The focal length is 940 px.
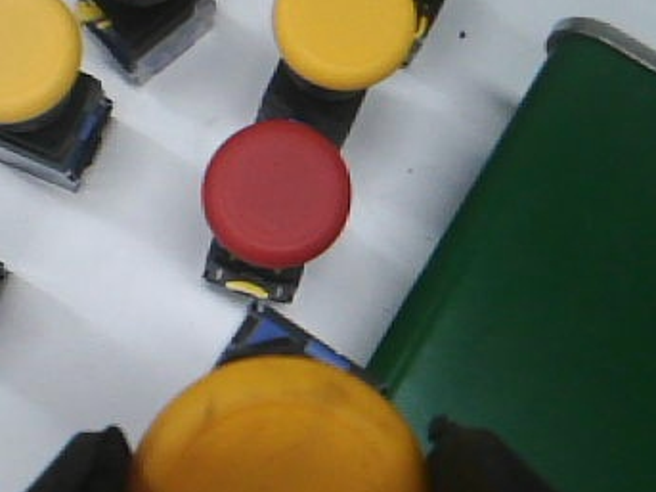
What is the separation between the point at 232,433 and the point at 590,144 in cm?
17.3

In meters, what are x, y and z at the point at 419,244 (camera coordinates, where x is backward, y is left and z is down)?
(-0.318, -0.031, -0.001)

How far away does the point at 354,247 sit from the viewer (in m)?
0.314

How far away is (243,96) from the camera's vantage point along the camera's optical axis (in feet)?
1.048

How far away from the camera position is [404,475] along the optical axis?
0.116m

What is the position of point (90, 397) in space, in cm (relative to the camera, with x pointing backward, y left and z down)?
(-29.3, 7.5, 4.8)

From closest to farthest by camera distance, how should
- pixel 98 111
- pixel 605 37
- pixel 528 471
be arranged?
pixel 528 471, pixel 605 37, pixel 98 111

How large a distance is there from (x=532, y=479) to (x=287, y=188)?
0.140m

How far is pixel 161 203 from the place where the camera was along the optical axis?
30.8 cm

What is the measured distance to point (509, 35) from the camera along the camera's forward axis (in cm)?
33.7

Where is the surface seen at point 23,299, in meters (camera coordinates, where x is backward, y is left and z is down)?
(-0.296, 0.098, 0.017)

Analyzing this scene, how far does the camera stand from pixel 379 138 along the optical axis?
1.060 ft

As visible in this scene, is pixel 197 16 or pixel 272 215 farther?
pixel 197 16

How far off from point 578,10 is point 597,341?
0.145 metres

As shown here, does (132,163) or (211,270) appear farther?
(132,163)

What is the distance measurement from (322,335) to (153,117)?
9.2 centimetres

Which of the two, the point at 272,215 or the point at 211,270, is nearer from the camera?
the point at 272,215

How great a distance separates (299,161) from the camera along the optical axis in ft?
0.782

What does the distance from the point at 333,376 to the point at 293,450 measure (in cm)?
1.2

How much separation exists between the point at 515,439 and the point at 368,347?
0.258 ft

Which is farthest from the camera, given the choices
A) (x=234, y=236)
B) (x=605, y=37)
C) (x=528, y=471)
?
(x=605, y=37)

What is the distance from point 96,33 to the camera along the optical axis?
30.0 cm

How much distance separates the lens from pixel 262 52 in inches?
12.74
